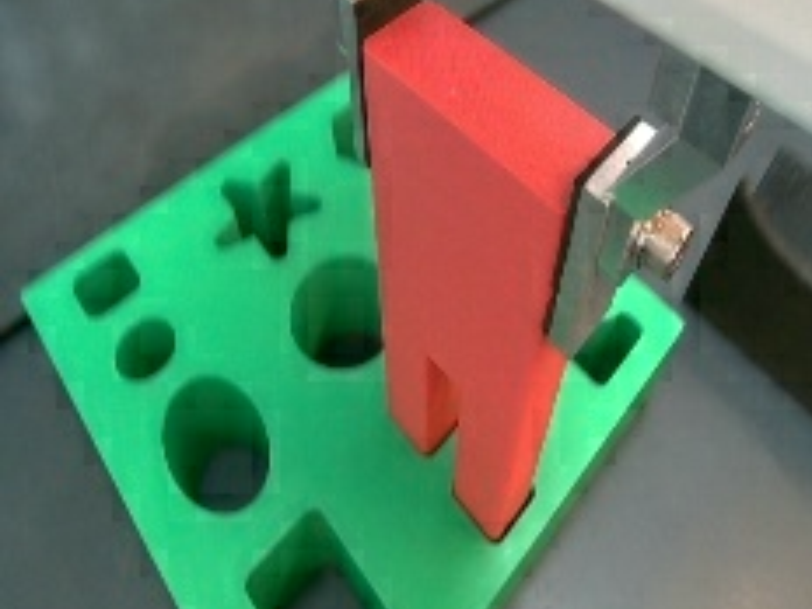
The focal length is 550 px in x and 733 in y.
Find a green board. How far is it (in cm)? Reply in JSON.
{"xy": [236, 313], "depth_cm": 25.9}
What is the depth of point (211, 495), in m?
0.266
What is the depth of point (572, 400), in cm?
24.4
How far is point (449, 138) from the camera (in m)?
0.124
